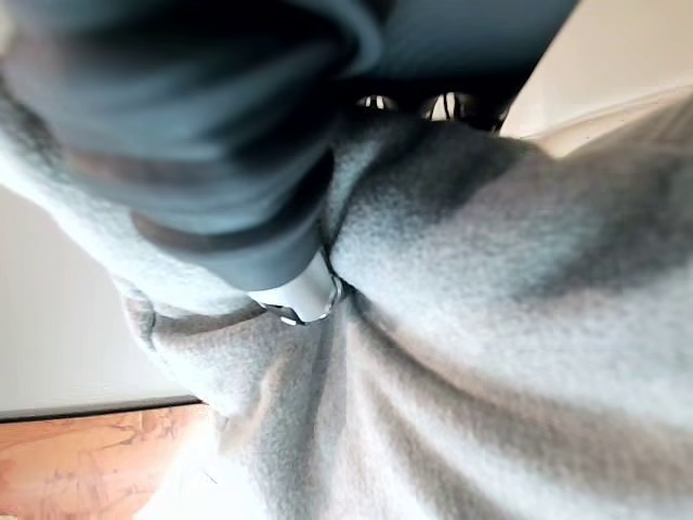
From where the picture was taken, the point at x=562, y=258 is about 70 millimetres away.
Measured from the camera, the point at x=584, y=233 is 68 millimetres away.
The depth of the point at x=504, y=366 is 79 millimetres.
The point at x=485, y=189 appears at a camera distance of 74 millimetres.
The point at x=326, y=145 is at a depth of 67 millimetres.
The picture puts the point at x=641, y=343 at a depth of 67 millimetres.
